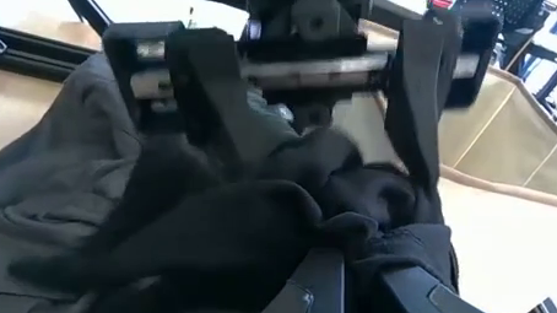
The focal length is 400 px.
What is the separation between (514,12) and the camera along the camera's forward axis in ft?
7.552

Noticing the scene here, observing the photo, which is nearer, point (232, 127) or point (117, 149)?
point (232, 127)

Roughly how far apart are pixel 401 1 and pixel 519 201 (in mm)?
795

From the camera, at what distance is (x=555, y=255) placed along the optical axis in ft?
1.249

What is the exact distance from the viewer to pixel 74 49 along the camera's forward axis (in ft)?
2.033

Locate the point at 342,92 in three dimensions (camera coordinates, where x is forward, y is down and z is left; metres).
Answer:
(0.206, -0.033, -0.034)

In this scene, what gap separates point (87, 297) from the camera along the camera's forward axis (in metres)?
0.310

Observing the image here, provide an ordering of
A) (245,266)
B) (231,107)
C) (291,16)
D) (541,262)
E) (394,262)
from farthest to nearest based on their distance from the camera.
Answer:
(541,262) > (291,16) > (231,107) > (245,266) > (394,262)

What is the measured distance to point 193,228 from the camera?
0.135m

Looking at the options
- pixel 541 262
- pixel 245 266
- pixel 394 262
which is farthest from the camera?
pixel 541 262

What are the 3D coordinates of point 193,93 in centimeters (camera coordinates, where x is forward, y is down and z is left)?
(17.6, -2.6, 3.5)

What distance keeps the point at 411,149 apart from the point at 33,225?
0.294 metres

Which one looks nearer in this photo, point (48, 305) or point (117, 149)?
point (48, 305)

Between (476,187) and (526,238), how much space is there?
0.105 meters

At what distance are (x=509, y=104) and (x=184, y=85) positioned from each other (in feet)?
1.907

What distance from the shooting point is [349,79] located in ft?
0.651

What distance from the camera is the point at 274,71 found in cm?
19.2

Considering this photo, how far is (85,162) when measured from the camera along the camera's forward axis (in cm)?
36.9

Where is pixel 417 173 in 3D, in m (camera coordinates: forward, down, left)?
(0.142, 0.006, -0.051)

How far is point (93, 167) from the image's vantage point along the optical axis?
0.354 m

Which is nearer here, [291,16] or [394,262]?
[394,262]

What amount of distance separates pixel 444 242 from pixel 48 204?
1.039 ft

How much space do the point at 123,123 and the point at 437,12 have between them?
0.316 m
